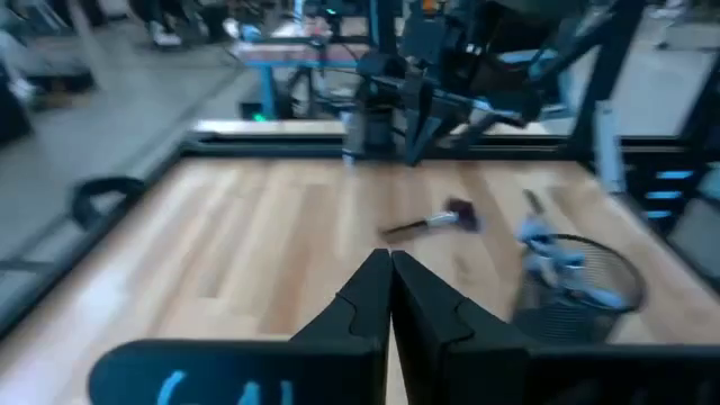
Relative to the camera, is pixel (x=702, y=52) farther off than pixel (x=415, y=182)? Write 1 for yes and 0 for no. 1
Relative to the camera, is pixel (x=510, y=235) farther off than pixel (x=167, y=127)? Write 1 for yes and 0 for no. 0
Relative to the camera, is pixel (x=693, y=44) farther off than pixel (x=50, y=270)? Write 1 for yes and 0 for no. 1
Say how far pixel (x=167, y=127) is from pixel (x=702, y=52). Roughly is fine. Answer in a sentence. It's about 221 inches.
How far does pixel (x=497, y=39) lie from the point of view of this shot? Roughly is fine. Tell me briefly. 13 inches.
